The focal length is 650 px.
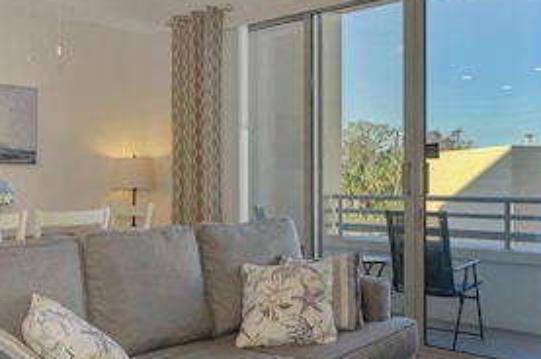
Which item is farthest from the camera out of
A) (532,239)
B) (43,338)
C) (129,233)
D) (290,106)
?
(290,106)

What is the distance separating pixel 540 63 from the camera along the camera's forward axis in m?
3.64

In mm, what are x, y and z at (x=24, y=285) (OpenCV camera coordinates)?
(-889, 386, 2433)

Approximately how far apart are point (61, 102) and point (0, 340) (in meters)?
3.77

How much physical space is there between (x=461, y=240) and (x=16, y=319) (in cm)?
267

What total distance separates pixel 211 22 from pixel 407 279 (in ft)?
8.48

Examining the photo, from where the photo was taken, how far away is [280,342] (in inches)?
113

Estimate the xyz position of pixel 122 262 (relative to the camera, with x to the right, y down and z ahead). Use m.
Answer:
(-0.61, 0.34, 2.76)

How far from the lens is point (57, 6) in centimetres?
517

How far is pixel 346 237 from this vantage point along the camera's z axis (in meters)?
4.71

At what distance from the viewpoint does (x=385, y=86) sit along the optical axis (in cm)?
440

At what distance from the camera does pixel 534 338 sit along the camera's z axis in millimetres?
3734

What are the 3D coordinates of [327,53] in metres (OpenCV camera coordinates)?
(0.43, -0.95, 4.84)

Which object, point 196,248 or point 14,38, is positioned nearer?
point 196,248

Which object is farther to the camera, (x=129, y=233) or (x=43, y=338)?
(x=129, y=233)

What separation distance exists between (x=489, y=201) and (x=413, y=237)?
547mm

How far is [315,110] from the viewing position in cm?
485

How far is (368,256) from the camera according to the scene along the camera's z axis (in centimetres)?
456

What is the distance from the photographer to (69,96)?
5539 millimetres

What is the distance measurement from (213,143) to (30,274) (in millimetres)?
2897

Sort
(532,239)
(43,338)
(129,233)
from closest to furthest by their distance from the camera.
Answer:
1. (43,338)
2. (129,233)
3. (532,239)

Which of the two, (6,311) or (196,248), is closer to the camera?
(6,311)

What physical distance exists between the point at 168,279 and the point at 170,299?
0.28 ft
